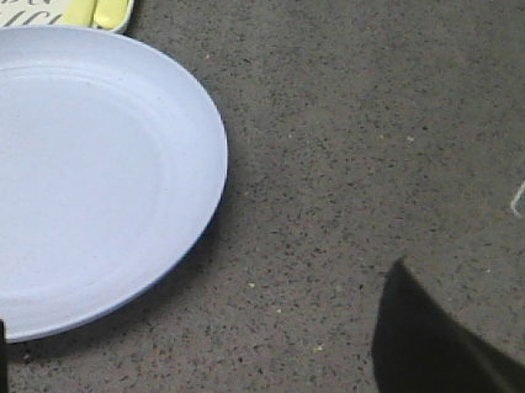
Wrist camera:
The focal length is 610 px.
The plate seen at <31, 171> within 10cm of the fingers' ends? No.
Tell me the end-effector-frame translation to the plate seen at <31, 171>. 8.8cm to the left, 5.3cm down and 23.5cm forward.
